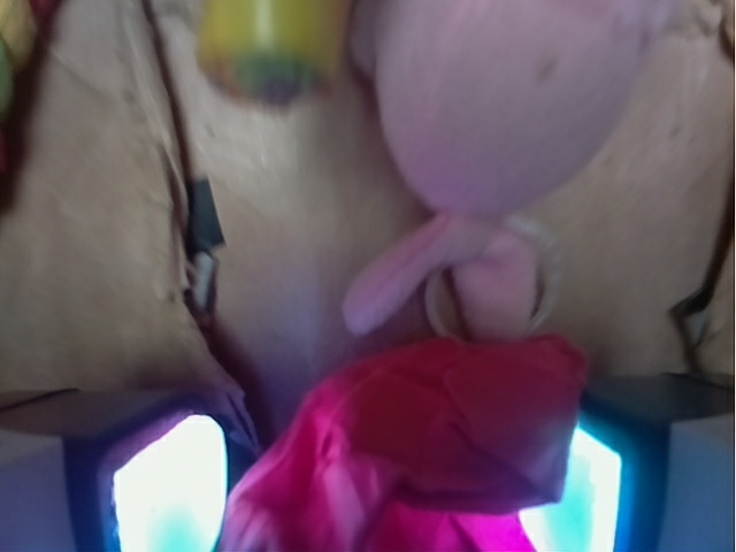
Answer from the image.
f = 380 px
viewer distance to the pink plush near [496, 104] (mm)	38
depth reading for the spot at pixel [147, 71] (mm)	64
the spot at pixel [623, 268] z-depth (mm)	69
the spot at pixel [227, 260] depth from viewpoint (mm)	74
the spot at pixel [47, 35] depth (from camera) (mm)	64
